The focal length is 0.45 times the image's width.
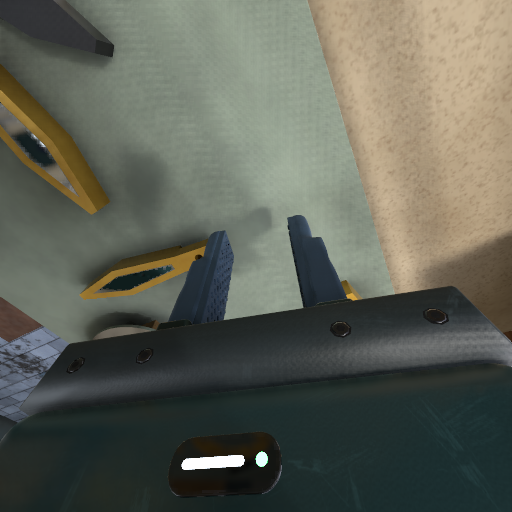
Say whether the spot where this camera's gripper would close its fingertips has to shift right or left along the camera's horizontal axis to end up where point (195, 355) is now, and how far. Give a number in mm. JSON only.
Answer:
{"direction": "left", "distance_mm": 17}

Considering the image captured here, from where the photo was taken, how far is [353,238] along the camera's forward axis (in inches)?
7.97

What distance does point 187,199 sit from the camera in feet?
0.612

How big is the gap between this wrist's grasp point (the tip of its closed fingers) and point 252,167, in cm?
5.5

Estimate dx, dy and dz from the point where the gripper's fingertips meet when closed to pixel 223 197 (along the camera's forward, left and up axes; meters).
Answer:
(0.033, 0.027, 0.033)

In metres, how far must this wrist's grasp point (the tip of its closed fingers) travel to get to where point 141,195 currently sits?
0.101

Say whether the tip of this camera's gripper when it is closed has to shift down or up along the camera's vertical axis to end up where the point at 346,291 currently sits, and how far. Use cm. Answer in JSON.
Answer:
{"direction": "down", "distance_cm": 4.3}

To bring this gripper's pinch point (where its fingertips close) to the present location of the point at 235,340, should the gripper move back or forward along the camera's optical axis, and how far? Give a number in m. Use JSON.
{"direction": "back", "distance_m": 0.090}

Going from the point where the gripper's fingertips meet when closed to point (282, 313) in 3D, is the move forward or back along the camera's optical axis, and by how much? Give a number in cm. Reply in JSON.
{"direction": "back", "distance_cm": 8.7}

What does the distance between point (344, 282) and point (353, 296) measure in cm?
1.6

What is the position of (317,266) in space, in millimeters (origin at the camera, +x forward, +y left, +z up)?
(99, -25, -4)

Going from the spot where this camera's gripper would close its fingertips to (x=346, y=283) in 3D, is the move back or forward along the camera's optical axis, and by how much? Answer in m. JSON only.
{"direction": "forward", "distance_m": 0.070}

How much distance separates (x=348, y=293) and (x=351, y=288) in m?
0.011

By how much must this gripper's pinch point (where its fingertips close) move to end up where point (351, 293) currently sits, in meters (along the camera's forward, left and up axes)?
(0.059, -0.080, -0.044)

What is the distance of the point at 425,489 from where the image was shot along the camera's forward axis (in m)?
0.033

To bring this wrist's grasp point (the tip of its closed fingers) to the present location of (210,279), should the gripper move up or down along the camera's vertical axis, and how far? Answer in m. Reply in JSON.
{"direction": "down", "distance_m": 0.022}

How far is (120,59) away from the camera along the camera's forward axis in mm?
141

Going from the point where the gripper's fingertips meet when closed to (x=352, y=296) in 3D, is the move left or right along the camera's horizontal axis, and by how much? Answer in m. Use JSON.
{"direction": "right", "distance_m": 0.082}

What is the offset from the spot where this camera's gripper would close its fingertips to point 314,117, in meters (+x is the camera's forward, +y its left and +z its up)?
(0.003, -0.035, 0.076)

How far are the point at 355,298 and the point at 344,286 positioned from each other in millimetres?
14
